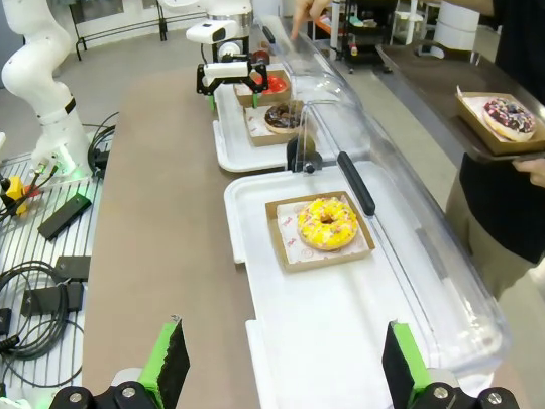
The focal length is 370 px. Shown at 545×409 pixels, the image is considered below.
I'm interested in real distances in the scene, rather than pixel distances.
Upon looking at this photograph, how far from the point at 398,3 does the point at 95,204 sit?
3.073 metres

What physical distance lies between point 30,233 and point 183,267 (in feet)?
1.767

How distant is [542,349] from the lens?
1.210m

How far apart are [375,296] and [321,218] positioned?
149 mm

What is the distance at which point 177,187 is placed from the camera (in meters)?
0.678

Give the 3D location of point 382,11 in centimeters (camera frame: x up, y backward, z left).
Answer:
(173.4, -287.5, -97.8)

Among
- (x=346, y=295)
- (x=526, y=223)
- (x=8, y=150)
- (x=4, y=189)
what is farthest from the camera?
(x=8, y=150)

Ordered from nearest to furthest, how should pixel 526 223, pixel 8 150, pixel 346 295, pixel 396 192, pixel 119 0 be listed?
1. pixel 396 192
2. pixel 346 295
3. pixel 526 223
4. pixel 8 150
5. pixel 119 0

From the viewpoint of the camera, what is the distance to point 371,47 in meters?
3.020

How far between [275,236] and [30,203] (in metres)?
0.738

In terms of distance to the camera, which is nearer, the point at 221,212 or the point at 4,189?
the point at 221,212

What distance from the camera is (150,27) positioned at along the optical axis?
3.767m

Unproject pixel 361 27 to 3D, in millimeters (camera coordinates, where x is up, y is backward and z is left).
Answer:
(1521, -2838, -765)

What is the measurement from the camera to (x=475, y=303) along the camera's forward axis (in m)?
0.316

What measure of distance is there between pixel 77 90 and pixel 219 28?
2895 millimetres

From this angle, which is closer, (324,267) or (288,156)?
(324,267)

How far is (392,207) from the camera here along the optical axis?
37.7 cm

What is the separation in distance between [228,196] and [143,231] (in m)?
0.159

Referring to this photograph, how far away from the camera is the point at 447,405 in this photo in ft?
0.285

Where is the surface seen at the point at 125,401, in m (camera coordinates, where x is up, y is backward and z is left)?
(-0.056, -0.089, 0.042)

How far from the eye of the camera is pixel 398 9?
283.4 centimetres

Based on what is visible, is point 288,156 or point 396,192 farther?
point 288,156

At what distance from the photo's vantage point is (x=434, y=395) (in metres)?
0.091
